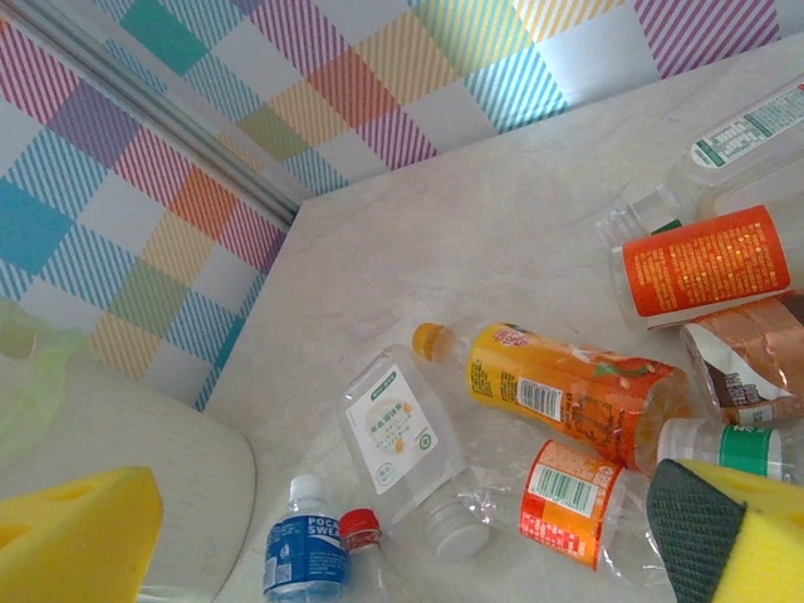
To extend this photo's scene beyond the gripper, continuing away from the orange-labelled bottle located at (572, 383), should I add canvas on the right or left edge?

left

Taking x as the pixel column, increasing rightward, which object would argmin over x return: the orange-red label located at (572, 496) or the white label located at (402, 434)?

the white label

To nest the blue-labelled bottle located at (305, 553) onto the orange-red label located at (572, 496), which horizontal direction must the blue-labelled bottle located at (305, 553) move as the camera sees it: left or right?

right

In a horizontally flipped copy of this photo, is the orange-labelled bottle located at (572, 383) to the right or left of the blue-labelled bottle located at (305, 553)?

left

